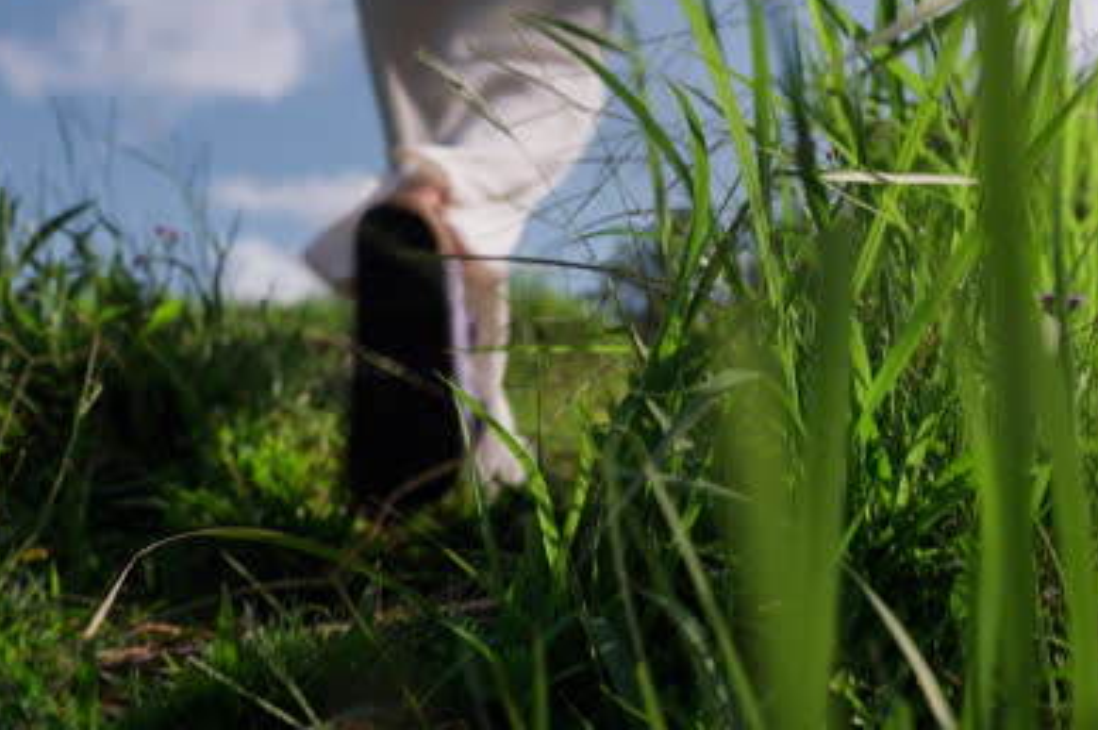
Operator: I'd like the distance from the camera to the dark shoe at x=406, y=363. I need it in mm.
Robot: Roughly 1582 mm from the viewpoint.
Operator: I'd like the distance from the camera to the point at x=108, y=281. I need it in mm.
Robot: Roughly 1732 mm from the viewpoint.
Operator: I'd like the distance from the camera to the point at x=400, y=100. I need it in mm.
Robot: Roughly 1707 mm from the viewpoint.
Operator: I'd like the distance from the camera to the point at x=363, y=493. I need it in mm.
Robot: Roughly 1585 mm from the viewpoint.
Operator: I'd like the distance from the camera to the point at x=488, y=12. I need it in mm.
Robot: Roughly 1633 mm from the viewpoint.
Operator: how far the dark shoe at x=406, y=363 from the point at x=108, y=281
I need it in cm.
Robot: Best guess: 32.4 cm.
